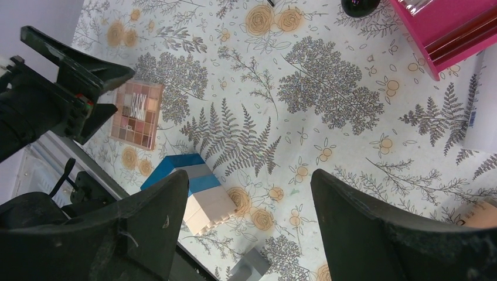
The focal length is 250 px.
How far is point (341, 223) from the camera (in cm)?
9.9
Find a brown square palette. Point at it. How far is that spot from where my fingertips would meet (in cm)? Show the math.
Where the fingertips would meet: at (249, 174), depth ≈ 14.9 cm
Brown square palette: at (139, 96), depth ≈ 40.7 cm
Ahead = object depth − fingertip depth = 40.7 − 14.9 = 25.8 cm
Right of the fingertips ≈ -17.9 cm
Down from the fingertips ≈ -9.4 cm
Total distance = √(ahead² + right² + down²) = √(25.8² + (-17.9)² + (-9.4)²) = 32.8 cm
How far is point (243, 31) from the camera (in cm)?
33.3
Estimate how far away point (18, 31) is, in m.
0.460
